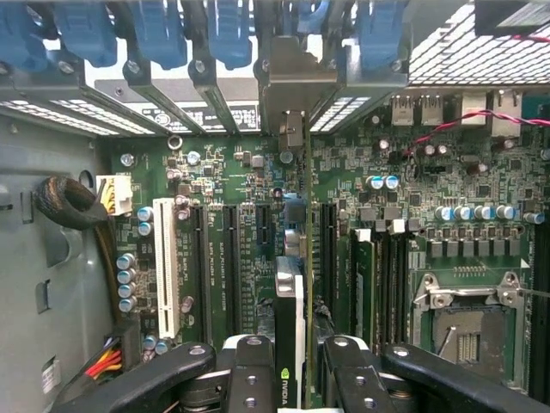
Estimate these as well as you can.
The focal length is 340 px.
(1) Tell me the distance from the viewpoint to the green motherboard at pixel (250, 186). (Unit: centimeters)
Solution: 21.5 centimetres
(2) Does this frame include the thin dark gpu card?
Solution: yes
